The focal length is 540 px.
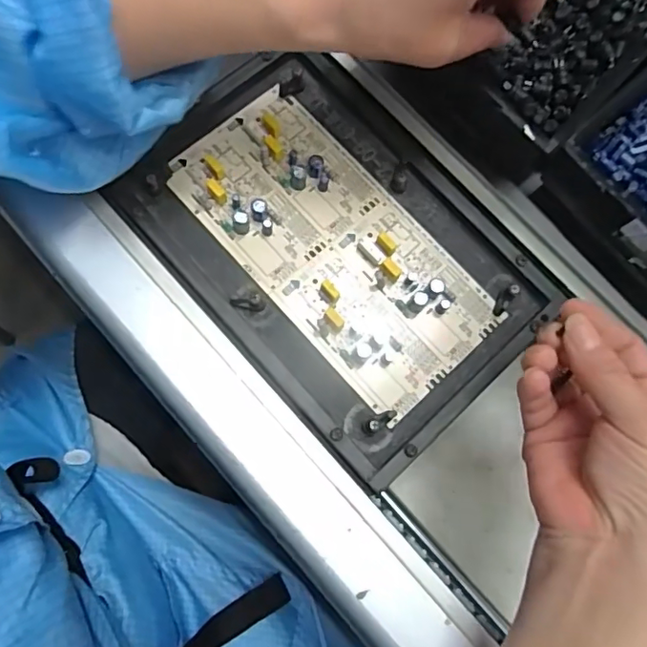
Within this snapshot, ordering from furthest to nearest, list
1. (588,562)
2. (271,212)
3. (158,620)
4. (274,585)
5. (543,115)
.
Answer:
(274,585)
(158,620)
(271,212)
(543,115)
(588,562)

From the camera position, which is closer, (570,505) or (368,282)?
(570,505)

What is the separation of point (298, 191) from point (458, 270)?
114 mm

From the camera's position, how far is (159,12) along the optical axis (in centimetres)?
23.7

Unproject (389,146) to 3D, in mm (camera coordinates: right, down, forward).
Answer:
(44, -118, 358)

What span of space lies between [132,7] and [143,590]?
0.368 m

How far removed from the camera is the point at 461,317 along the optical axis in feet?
1.094

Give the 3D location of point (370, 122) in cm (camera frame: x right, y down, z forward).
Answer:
(3.2, -13.5, 36.1)

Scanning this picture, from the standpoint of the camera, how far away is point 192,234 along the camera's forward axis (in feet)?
1.104

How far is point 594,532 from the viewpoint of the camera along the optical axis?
23.0cm

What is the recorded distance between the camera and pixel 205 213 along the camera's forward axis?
1.106 ft

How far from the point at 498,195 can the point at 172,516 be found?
36.3cm

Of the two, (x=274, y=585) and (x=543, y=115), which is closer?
(x=543, y=115)

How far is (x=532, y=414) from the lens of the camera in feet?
0.900

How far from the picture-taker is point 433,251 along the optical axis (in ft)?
1.121

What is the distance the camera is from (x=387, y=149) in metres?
0.357

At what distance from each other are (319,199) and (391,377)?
0.404 feet

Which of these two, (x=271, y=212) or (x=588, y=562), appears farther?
(x=271, y=212)

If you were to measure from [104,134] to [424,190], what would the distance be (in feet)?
0.635

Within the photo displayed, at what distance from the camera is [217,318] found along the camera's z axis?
0.317 meters

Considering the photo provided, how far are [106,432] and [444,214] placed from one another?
380 millimetres

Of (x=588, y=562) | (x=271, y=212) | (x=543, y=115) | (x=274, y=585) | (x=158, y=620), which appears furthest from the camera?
(x=274, y=585)

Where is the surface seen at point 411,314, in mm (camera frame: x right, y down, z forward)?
(55, -6, 332)
